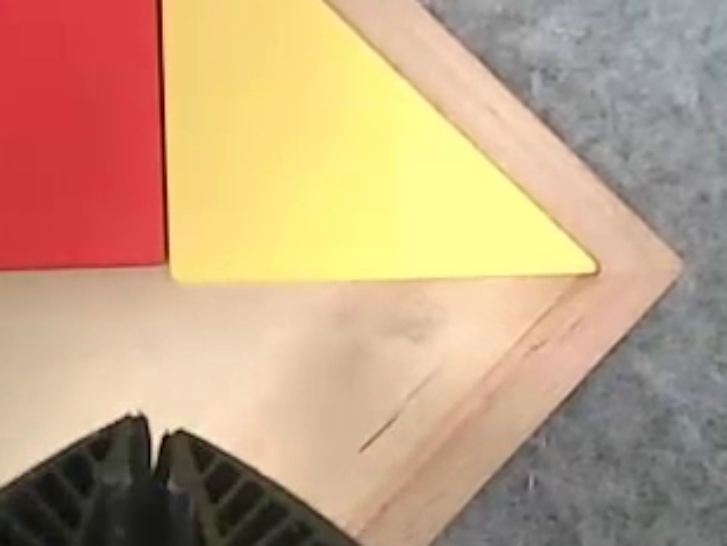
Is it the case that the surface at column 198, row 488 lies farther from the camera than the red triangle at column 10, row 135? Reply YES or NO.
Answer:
NO
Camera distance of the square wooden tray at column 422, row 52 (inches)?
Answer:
The camera is 6.8 in from the square wooden tray at column 422, row 52.
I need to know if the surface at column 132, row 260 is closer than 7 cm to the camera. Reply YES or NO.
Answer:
NO
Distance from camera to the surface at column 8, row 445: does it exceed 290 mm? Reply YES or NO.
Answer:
NO
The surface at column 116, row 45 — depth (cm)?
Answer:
The camera is 16.5 cm from the surface at column 116, row 45.
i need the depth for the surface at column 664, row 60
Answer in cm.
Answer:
The camera is 19.0 cm from the surface at column 664, row 60.
